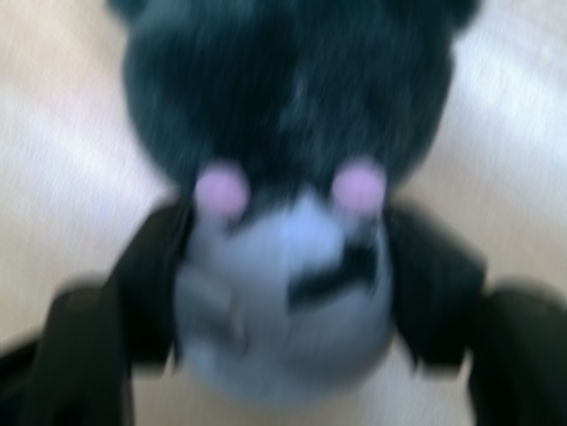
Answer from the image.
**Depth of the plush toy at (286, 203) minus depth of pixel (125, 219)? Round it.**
-5 centimetres.

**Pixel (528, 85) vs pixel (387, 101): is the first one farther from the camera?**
Yep.

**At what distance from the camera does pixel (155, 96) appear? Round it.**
7 centimetres.

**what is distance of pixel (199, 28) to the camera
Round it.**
6 centimetres.

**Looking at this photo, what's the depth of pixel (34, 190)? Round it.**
12 centimetres.

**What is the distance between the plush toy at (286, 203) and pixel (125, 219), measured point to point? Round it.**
7 centimetres.

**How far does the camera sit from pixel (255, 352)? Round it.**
7 centimetres.

